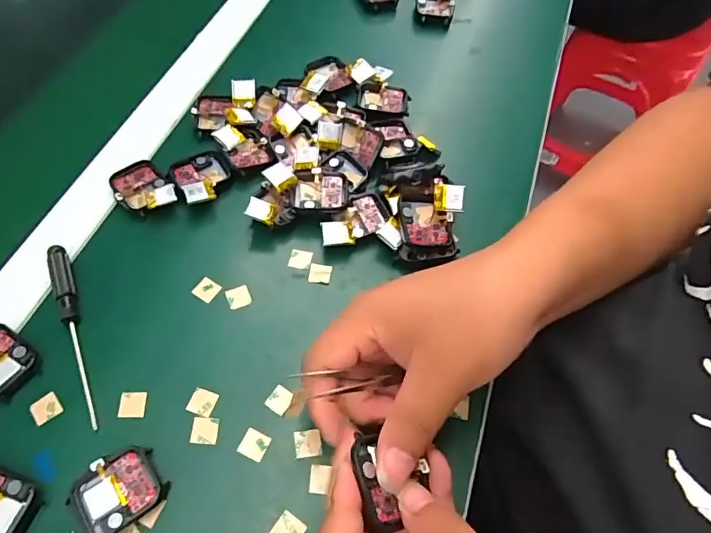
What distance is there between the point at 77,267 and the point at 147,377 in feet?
0.325

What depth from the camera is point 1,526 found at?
23.6 centimetres

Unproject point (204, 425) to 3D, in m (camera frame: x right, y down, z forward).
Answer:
(-0.091, 0.095, 0.281)

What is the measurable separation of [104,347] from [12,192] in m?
0.154

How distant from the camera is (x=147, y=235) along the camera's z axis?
0.349 m

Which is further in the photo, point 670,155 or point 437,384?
point 670,155

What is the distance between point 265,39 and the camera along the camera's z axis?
1.904ft

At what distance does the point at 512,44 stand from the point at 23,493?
0.858 meters

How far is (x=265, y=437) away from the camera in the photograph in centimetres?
28.0

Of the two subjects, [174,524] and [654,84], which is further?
[654,84]

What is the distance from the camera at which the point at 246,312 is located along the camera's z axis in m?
0.322

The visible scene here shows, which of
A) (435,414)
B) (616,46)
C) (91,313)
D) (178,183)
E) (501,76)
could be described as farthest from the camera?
(616,46)

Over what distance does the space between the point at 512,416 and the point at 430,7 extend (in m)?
0.423

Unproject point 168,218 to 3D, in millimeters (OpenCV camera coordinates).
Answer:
(-142, -36, 359)

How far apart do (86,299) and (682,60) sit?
4.060ft

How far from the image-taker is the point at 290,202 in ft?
1.206

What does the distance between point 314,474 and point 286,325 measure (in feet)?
0.314

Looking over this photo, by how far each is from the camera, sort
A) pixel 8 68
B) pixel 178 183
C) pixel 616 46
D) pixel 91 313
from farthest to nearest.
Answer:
1. pixel 616 46
2. pixel 8 68
3. pixel 178 183
4. pixel 91 313

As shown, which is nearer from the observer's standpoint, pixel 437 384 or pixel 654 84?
pixel 437 384

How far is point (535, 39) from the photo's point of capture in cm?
81.6

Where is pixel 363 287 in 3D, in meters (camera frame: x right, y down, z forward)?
(0.005, 0.015, 0.345)

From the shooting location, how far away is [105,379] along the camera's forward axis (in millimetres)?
291

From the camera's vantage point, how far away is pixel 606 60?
1146 millimetres
